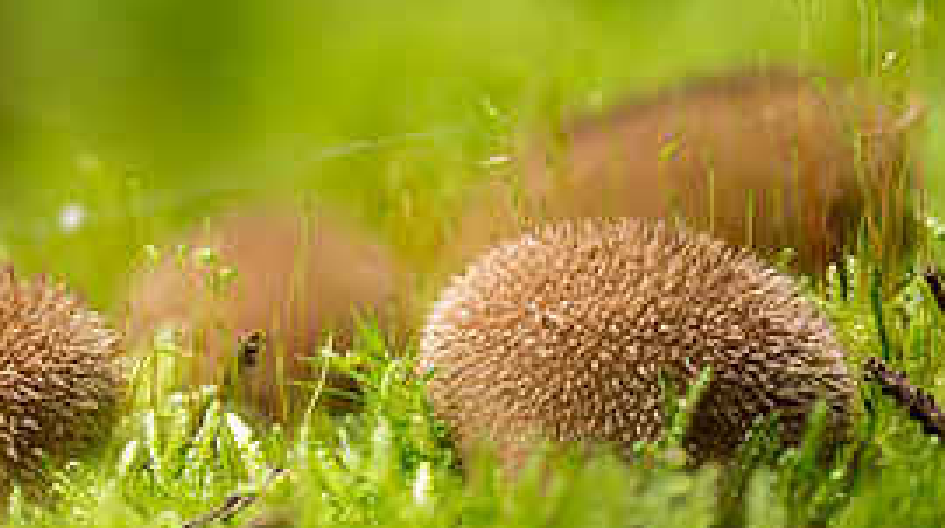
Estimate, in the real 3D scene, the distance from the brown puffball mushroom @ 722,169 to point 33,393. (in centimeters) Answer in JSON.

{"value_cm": 6.9}

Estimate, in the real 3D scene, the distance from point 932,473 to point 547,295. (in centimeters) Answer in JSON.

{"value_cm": 3.2}

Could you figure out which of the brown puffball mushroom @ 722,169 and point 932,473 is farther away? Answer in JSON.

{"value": "brown puffball mushroom @ 722,169"}

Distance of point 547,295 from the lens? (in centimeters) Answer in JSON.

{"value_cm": 18.8}

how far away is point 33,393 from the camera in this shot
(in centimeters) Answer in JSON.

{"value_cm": 19.4}

